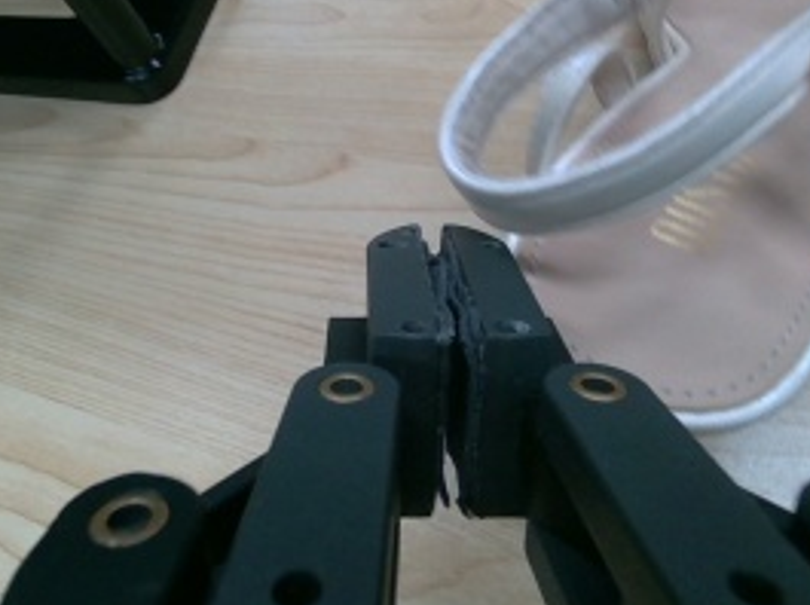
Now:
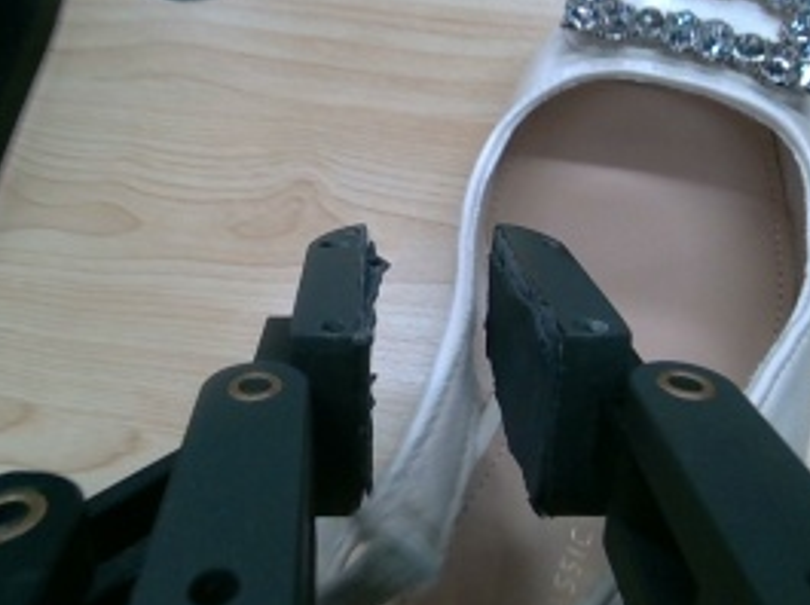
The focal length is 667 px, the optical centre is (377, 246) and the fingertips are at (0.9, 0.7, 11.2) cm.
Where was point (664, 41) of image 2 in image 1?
out of view
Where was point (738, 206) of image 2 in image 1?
out of view
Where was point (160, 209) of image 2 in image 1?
[361, 5]
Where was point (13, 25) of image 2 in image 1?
out of view
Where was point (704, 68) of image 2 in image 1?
out of view
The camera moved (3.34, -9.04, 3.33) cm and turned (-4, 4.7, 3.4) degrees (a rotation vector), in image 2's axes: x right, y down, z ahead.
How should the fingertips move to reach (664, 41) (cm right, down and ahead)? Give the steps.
In image 1: out of view, so can't triangulate
Depth by eye ≈ 13.0 cm
Right of the camera = (x − centre x) × depth / focal length = (664 − 377) × 13.0 / 667 = 5.6 cm
Down from the camera = (y − centre y) × depth / focal length = (41 − 246) × 13.0 / 667 = -4.0 cm
Offset = (right, down, depth) − fingertips = (5.6, -4.0, 13.0) − (0.9, 0.7, 11.2) = (4.7, -4.7, 1.8) cm
Between the fingers? no
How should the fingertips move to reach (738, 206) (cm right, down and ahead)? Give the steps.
In image 1: out of view, so can't triangulate
Depth by eye ≈ 14.6 cm
Right of the camera = (x − centre x) × depth / focal length = (738 − 377) × 14.6 / 667 = 7.9 cm
Down from the camera = (y − centre y) × depth / focal length = (206 − 246) × 14.6 / 667 = -0.9 cm
Offset = (right, down, depth) − fingertips = (7.9, -0.9, 14.6) − (0.9, 0.7, 11.2) = (7.0, -1.6, 3.4) cm
Between the fingers? no
